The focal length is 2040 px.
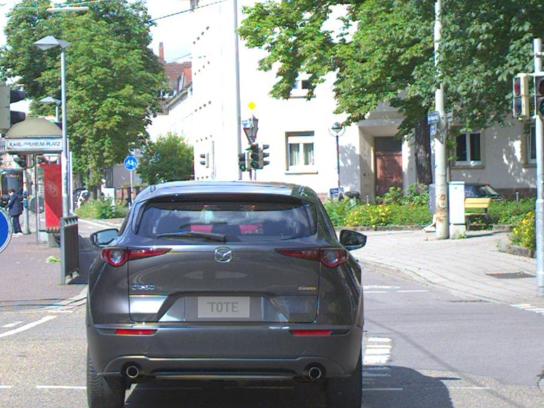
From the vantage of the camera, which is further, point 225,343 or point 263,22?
point 263,22

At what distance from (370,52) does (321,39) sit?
6.29ft

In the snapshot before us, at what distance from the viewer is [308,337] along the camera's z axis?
12.4 meters

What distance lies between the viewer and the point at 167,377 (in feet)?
40.5

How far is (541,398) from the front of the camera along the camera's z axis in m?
14.5

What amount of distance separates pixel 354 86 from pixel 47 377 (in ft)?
198

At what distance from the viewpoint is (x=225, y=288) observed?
12.3m

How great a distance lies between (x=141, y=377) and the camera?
12.5 metres

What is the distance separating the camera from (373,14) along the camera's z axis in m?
73.3

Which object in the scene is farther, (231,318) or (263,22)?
(263,22)

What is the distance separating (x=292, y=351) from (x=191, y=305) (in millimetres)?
671

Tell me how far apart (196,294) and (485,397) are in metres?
3.02

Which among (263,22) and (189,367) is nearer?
(189,367)

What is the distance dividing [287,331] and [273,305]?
0.76 ft

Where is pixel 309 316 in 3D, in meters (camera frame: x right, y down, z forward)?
(0.23, 0.68, 12.38)

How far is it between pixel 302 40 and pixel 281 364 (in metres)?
61.8

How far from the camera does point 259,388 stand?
42.3 feet

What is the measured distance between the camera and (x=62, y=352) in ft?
60.1

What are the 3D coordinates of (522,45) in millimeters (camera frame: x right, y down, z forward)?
(4152, -2623, 34035)

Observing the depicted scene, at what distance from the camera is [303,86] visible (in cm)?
7455

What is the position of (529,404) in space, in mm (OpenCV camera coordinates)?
(1772, 1364, 14088)
